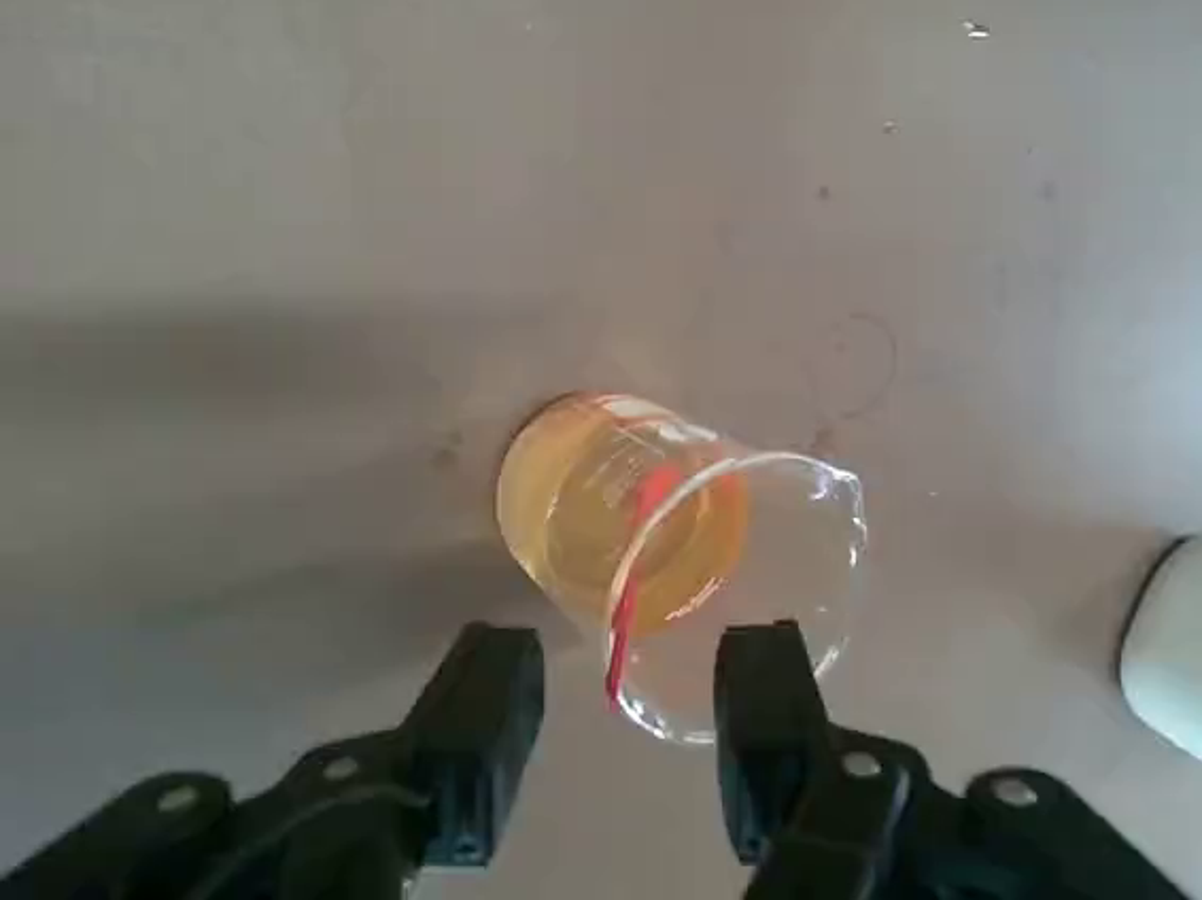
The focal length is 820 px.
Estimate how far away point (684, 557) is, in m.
0.265
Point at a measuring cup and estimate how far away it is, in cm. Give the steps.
Pixel: (682, 544)
Edge pixels: (498, 516), (846, 635)
Span in pixels = √((846 - 498)² + (635 - 516)²) = 368 px
Physical span ≈ 11.1 cm
Distance = focal length · physical span / span in pixels = 820 · 11.1 / 368 = 24.7 cm
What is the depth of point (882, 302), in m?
0.328
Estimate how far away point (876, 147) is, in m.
0.309
